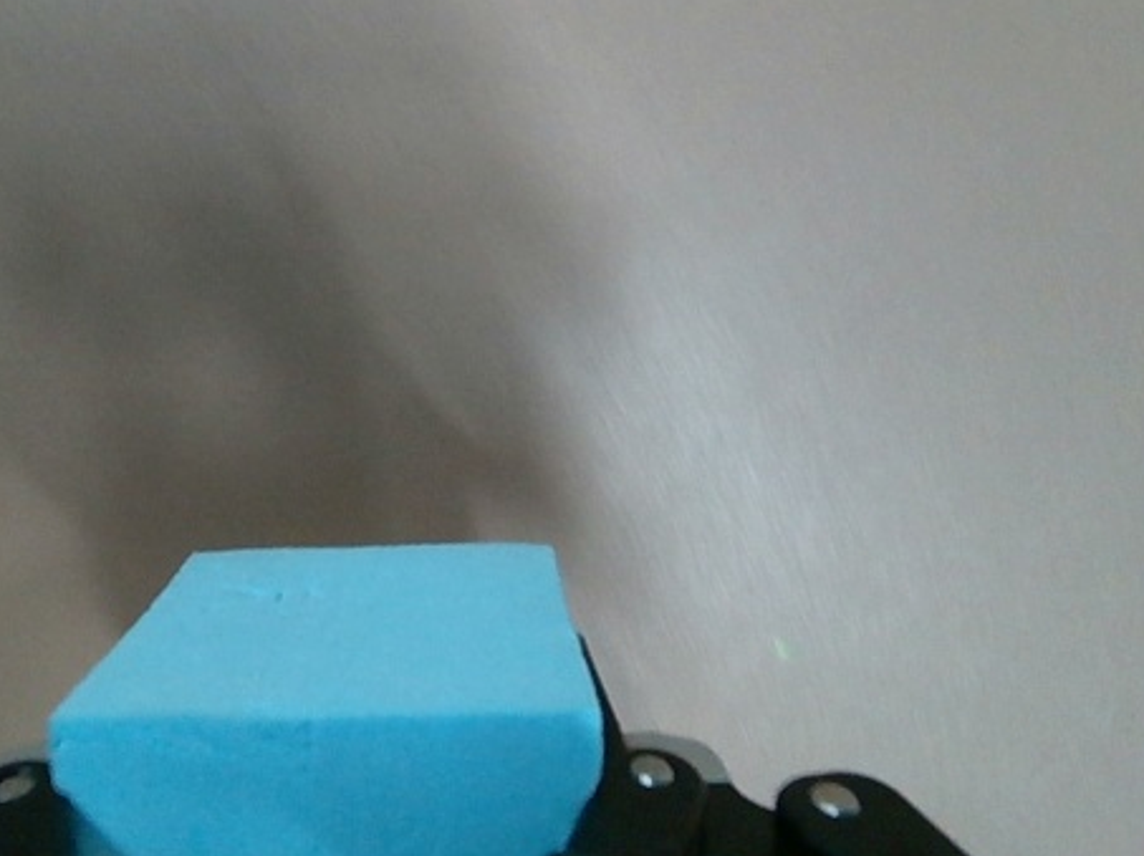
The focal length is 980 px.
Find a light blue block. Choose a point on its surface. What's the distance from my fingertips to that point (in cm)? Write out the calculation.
Where the fingertips would meet: pixel (366, 673), depth ≈ 16.4 cm
Light blue block: pixel (327, 731), depth ≈ 10.4 cm
Ahead = object depth - fingertip depth = 10.4 - 16.4 = -6.0 cm
Right of the fingertips ≈ 0.0 cm
Down from the fingertips ≈ -1.6 cm
Straight-line distance = √(ahead² + right² + down²) = √((-6.0)² + 0.0² + (-1.6)²) = 6.2 cm
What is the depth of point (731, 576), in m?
0.20
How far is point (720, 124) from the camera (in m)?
0.19
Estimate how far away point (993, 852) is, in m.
0.20
